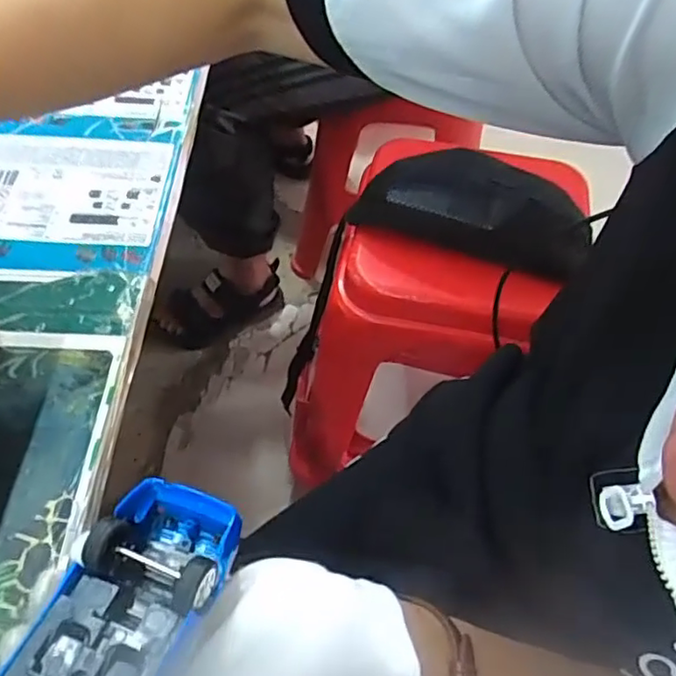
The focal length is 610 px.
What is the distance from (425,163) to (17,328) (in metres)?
0.472

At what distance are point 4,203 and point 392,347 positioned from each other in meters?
0.438

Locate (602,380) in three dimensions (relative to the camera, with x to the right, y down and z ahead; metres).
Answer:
(0.129, 0.021, 0.297)

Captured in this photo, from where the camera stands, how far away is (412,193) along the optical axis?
2.209ft

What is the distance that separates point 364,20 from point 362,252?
425mm

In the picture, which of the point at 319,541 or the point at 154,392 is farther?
the point at 154,392

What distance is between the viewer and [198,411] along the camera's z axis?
3.702 feet

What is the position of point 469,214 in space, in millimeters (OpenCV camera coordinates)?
(142, -133, 655)

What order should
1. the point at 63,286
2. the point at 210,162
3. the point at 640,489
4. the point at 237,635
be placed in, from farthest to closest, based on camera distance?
the point at 210,162 → the point at 63,286 → the point at 640,489 → the point at 237,635

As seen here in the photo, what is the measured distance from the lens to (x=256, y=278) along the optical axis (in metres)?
1.224

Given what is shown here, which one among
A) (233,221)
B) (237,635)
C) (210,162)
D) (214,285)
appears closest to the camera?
(237,635)

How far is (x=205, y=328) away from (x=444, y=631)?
3.309 ft

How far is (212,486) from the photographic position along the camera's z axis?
3.588ft

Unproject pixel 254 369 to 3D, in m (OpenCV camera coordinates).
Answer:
(-0.165, 0.061, 1.209)

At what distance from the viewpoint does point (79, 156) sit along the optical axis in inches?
17.98

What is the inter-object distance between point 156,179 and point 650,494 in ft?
1.229

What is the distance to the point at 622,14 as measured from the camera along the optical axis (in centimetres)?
22.1

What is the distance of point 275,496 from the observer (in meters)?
1.102

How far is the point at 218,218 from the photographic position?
3.454 ft

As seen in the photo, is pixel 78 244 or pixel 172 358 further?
pixel 172 358

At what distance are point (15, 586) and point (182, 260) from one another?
0.923 meters

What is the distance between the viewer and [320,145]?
1159 mm

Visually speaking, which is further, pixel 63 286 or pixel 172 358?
pixel 172 358
